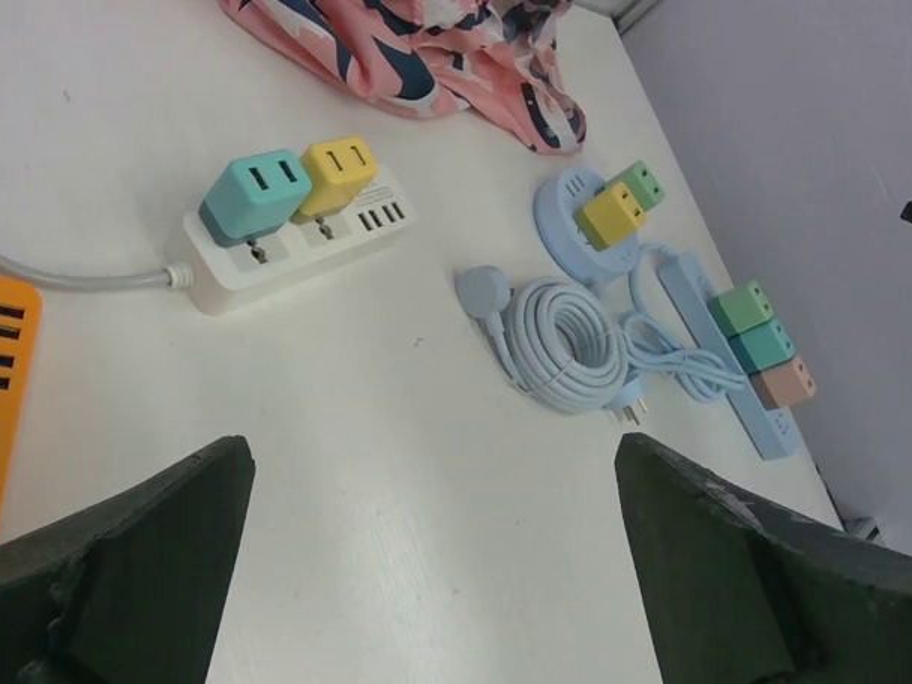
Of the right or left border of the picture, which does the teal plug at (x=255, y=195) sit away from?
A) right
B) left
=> A)
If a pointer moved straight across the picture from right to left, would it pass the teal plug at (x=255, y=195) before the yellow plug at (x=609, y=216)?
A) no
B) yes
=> A)
